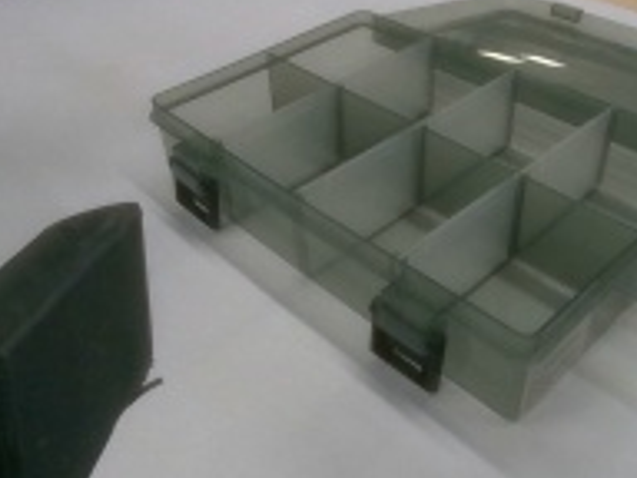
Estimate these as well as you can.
**So how far away from us is the spot at pixel [545, 449] in this picture?**
212 millimeters

**How far away does the box at [452, 177] sit from the point where this was shot?**
277 millimeters

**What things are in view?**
A clear compartment box and a dark gripper finger

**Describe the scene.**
A see-through, greenish-grey plastic box with dividers sits open on a white surface. Its compartments look empty, and two dark latches are on its front side. A dark gripper finger shows at the left edge.

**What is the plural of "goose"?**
Geese

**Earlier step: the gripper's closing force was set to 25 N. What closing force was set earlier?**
25 N

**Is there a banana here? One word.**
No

